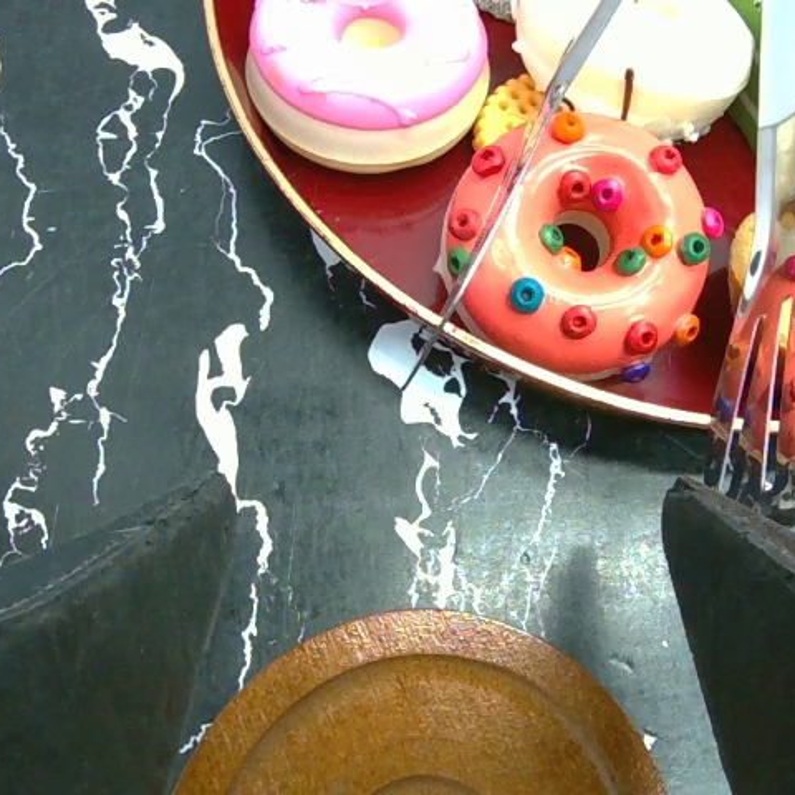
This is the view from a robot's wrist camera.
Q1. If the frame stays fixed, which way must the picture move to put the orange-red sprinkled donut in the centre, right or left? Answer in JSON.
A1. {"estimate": "left"}

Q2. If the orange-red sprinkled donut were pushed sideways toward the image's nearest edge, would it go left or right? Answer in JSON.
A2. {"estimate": "right"}

